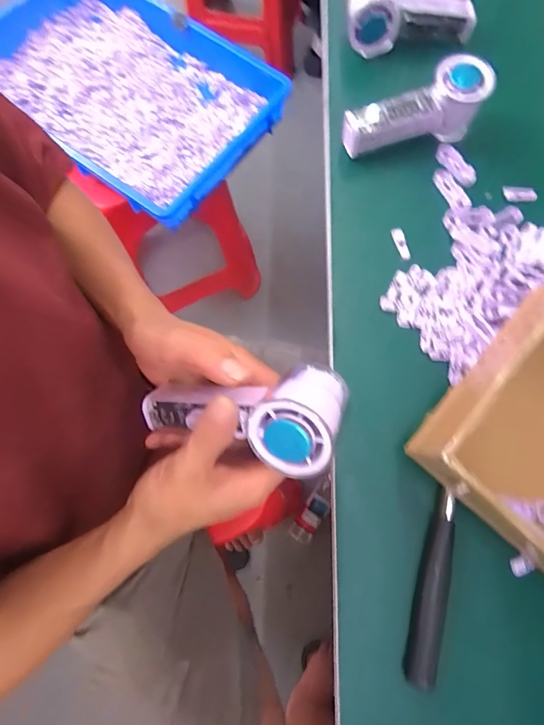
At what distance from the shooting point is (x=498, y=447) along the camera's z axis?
43.4cm

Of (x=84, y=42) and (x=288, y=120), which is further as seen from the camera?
(x=288, y=120)

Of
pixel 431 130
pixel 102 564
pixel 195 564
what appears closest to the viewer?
pixel 102 564

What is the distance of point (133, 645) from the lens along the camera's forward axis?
0.436 m

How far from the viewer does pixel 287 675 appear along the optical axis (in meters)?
0.859

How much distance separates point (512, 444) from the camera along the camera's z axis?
424 mm

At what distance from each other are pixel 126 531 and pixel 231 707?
0.348m

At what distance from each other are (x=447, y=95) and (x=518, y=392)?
31.8cm

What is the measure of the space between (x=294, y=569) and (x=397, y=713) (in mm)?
717

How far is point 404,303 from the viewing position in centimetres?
38.9

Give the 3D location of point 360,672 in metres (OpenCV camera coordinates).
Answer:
(0.081, 0.279, 0.332)

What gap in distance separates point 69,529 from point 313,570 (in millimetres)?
789

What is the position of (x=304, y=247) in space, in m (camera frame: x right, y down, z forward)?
(0.114, -0.365, 1.268)

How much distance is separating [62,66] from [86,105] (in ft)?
0.320

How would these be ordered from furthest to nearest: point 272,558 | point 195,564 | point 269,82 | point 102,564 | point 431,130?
point 272,558
point 269,82
point 195,564
point 431,130
point 102,564

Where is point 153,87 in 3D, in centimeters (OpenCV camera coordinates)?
(-21.6, -50.7, 75.7)

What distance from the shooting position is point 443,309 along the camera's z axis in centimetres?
38.6

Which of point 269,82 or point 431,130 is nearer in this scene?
point 431,130

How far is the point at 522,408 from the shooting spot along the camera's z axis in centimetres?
41.1

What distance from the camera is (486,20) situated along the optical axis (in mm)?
532

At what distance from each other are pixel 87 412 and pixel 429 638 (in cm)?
33.0

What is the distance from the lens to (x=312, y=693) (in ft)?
2.449

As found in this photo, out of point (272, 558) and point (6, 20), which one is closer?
point (6, 20)
